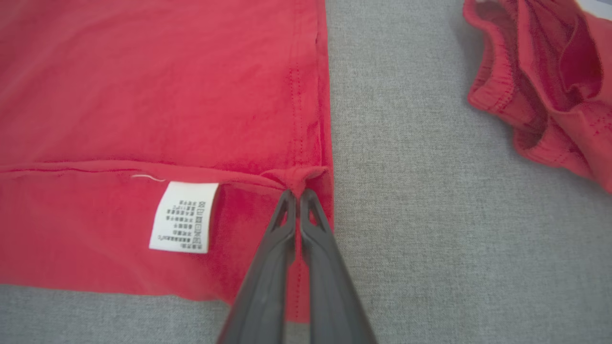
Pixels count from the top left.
> distance from camera to the white care label at column 184, row 217? Tell me briefly.
Maybe 103 mm.
> The point at column 366, row 194 or the point at column 331, row 55: which one is nearer the camera? Tell me briefly.
Looks like the point at column 366, row 194.
> Measure the white care label at column 184, row 217 to the point at column 331, row 55, straight line. Tell me briefly.
Estimated: 142 mm.
> How far does the camera sit from the point at column 481, row 159? Tell me briefly.
141 mm.
> What's the camera's distance to the point at column 558, row 175? Tell me briefly.
Approximately 139 mm.
> Give the depth of the point at column 75, row 24 relative to the camera. Tell me briefly.
158 mm, roughly.
